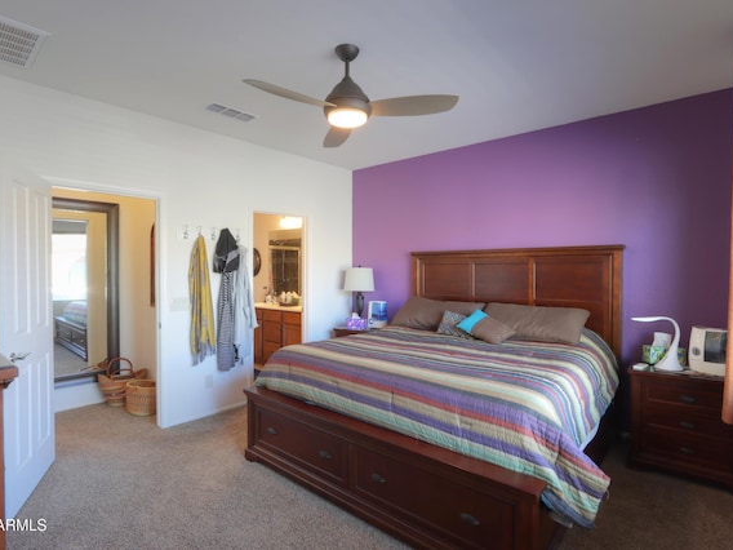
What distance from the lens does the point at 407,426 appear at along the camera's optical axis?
86.4 inches

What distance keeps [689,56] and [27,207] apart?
13.6 ft

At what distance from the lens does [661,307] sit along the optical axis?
3.30 m

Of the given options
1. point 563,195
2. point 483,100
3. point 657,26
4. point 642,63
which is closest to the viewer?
point 657,26

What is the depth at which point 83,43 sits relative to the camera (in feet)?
8.00

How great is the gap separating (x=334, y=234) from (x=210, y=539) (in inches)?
142

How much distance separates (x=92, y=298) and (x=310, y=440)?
3.38m

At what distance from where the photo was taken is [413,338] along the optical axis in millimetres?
3485

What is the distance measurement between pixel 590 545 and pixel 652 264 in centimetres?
220

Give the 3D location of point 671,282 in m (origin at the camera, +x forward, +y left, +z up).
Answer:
(3.25, -2.35, -0.05)

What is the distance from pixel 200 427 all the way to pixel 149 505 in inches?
48.3

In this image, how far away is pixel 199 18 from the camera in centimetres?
219

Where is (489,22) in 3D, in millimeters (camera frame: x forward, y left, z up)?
(2215, -645, 1319)

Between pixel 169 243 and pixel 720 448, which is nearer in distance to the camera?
pixel 720 448

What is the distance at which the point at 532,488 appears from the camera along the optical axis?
172 cm

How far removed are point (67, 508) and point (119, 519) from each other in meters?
0.38

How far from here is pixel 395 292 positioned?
5003 millimetres

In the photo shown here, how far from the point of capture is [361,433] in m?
2.28

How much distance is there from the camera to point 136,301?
15.3 ft

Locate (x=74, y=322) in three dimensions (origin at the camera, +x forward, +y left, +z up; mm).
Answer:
(4580, 3151, -508)

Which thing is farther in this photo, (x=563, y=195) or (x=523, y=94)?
(x=563, y=195)

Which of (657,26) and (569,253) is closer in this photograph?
(657,26)

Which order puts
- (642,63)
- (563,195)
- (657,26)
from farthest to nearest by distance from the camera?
(563,195)
(642,63)
(657,26)
